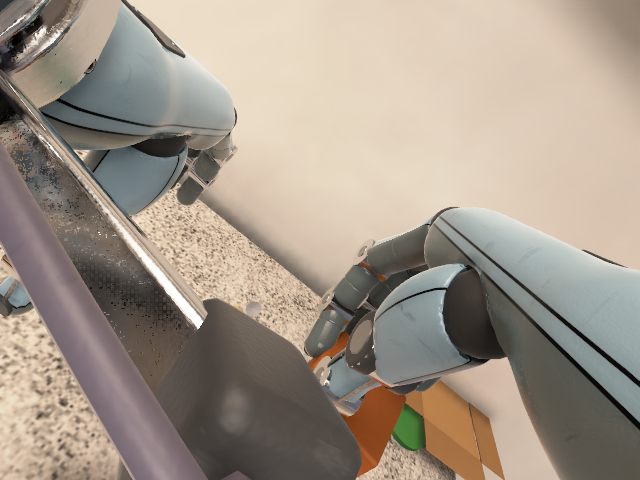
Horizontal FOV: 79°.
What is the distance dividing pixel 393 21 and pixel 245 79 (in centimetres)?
22.3

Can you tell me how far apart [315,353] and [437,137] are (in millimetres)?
441

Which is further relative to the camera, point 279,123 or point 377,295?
point 279,123

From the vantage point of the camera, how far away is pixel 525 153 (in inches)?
20.98

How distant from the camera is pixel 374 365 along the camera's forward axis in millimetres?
131

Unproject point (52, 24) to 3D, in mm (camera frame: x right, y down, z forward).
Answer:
(-44, -35, 63)

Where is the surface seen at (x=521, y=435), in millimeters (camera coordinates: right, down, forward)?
(416, 404, 795)

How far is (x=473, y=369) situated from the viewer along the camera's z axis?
74.0 centimetres

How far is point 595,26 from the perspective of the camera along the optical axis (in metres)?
0.449

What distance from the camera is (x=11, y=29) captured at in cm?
5.9

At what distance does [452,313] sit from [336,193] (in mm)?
534

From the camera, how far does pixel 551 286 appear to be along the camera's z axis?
0.249 ft

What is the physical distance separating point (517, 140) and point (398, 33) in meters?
0.216

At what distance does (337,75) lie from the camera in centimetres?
54.0

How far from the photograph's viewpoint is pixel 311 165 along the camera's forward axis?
24.16 inches

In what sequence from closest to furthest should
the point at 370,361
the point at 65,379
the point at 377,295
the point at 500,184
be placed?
the point at 370,361, the point at 377,295, the point at 65,379, the point at 500,184

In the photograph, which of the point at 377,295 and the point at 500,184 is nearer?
the point at 377,295

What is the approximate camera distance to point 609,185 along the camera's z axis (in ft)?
1.733

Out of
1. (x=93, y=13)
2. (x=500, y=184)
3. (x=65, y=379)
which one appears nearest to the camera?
(x=93, y=13)

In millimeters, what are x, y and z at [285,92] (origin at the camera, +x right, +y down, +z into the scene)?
(-51, -217, 568)

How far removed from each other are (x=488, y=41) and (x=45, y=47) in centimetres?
53.4

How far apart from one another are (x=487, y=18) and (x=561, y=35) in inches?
3.50
